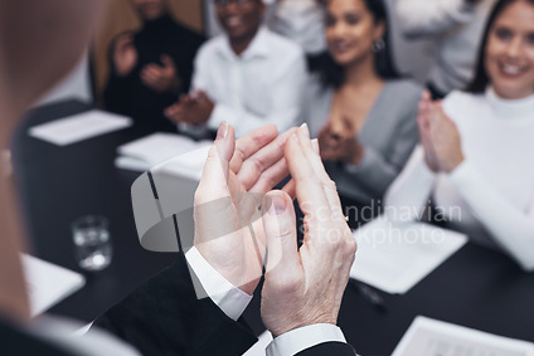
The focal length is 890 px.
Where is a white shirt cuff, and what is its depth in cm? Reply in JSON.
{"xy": [300, 342], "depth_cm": 101.8}
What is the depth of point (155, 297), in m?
1.120
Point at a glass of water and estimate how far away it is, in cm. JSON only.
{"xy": [92, 242], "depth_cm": 161.9}
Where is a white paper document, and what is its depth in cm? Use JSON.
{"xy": [401, 253], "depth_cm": 163.5}
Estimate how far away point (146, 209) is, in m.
1.199
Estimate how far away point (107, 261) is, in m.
1.627
